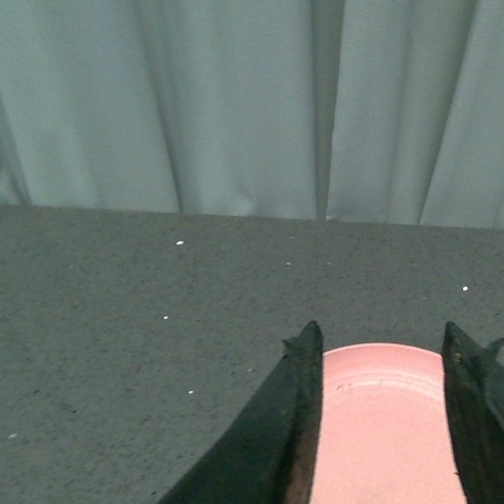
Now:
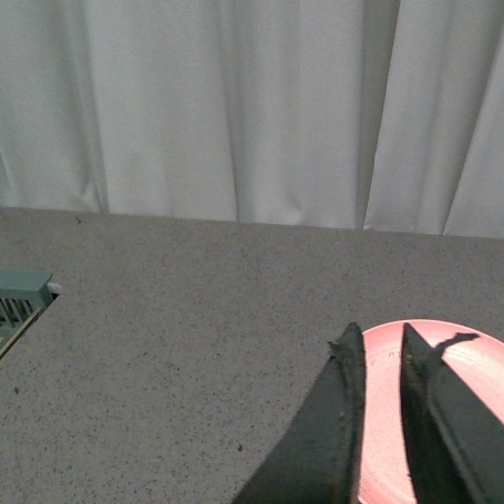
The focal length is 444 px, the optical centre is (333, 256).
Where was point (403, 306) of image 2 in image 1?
[363, 319]
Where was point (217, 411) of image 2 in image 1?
[111, 473]
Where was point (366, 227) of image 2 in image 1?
[328, 217]
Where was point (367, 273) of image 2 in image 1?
[324, 276]
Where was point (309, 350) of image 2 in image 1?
[240, 382]
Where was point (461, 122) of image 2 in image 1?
[437, 91]
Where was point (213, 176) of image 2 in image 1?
[145, 161]
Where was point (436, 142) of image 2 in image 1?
[408, 116]
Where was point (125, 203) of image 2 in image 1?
[48, 193]
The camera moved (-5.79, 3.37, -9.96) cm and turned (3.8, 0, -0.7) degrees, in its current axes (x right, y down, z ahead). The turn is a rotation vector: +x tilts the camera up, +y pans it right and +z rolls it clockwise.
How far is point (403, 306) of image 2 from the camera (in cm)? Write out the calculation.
Match in image 1: (363, 319)
Lens distortion: small
Corrected for the turn = (363, 319) rotated by (-3.8, 0, 0.7) degrees = (362, 350)
Disparity in y = 350 - 306 = 44 px
Pixels from centre = 350 - 256 = 94 px
Depth = (focal length * move down - pixels from centre * move ahead) / disparity = (444 * 3.37 - 94 * (-9.96)) / 44 = (1496.28 - (-936.24)) / 44 = 2432.52 / 44 = 55.3 cm
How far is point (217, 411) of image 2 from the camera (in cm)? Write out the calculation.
Match in image 1: (111, 473)
Lens distortion: small
Corrected for the turn = (111, 473) rotated by (-3.8, 0, 0.7) degrees = (100, 508)
Disparity in x = 100 - 217 = -117 px
Pixels from centre = 100 - 333 = -233 px
Depth = (focal length * move right - pixels from centre * move ahead) / disparity = (444 * (-5.79) - (-233) * (-9.96)) / (-117) = (-2570.76 - 2320.68) / (-117) = -4891.44 / (-117) = 41.8 cm
